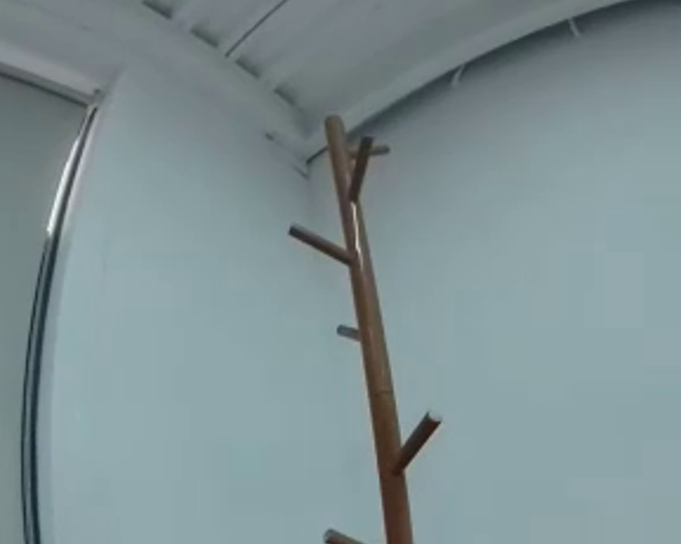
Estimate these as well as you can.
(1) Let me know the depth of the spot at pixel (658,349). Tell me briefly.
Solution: 71.7 cm.
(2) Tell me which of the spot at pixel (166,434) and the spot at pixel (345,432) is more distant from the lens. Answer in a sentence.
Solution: I think the spot at pixel (345,432).
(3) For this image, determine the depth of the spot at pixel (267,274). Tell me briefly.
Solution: 119.1 cm.
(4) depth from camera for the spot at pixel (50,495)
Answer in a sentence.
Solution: It's about 45.8 cm away.
